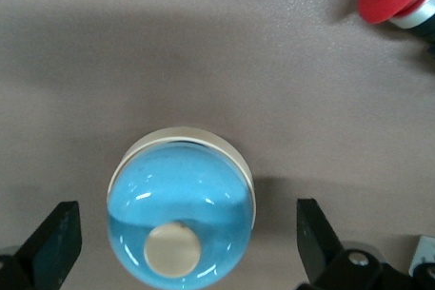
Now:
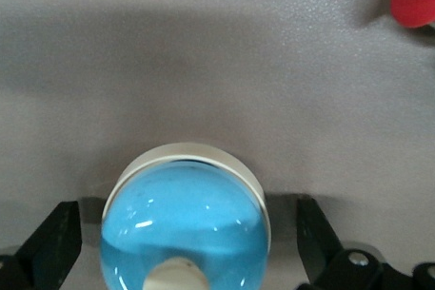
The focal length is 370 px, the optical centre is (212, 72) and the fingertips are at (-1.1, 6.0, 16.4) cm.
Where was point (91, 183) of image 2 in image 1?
[98, 163]
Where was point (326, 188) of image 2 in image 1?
[305, 166]
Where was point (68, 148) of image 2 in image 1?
[76, 133]
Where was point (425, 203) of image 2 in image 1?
[394, 178]
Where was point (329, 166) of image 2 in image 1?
[307, 147]
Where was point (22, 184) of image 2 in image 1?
[36, 166]
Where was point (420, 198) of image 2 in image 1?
[389, 174]
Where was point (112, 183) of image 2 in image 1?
[117, 162]
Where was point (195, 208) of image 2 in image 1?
[189, 182]
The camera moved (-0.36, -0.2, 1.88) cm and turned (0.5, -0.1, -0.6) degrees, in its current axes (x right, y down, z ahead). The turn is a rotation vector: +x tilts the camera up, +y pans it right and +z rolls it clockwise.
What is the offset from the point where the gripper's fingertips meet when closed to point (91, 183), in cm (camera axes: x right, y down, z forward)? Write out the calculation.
Same point in image 1: (98, 163)
Lens distortion: small
With the camera's turn undone = (98, 163) rotated by (-0.5, 0.1, 0.6) degrees = (97, 165)
Parallax in y = 165 − 183 = -18 px
Pixels from centre = 165 − 72 = 93 px
Depth = (focal length × move down − pixels from centre × move ahead) / parallax = (370 × (-0.2) − 93 × 1.88) / (-18) = (-74 − 174.84) / (-18) = -248.84 / (-18) = 13.8 cm
Right of the camera = (x − centre x) × depth / focal length = (91 − 212) × 13.8 / 370 = -4.5 cm
Down from the camera = (y − centre y) × depth / focal length = (183 − 72) × 13.8 / 370 = 4.1 cm
From the fingertips = (right, down, depth) − fingertips = (-4.5, 4.1, 13.8) − (-1.1, 6.0, 16.4) = (-3.4, -1.9, -2.6) cm
Between the fingers? no
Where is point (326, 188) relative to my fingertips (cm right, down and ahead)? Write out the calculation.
Same point in image 1: (305, 166)
Lens distortion: small
With the camera's turn undone = (305, 166) rotated by (-0.5, 0.1, 0.6) degrees = (305, 170)
Parallax in x = 305 − 326 = -21 px
Pixels from centre = 305 − 212 = 93 px
Depth = (focal length × move right − pixels from centre × move ahead) / parallax = (370 × (-0.36) − 93 × 1.88) / (-21) = (-133.2 − 174.84) / (-21) = -308.04 / (-21) = 14.7 cm
Right of the camera = (x − centre x) × depth / focal length = (326 − 212) × 14.7 / 370 = 4.5 cm
Down from the camera = (y − centre y) × depth / focal length = (188 − 72) × 14.7 / 370 = 4.6 cm
From the fingertips = (right, down, depth) − fingertips = (4.5, 4.6, 14.7) − (-1.1, 6.0, 16.4) = (5.6, -1.4, -1.7) cm
Between the fingers? no
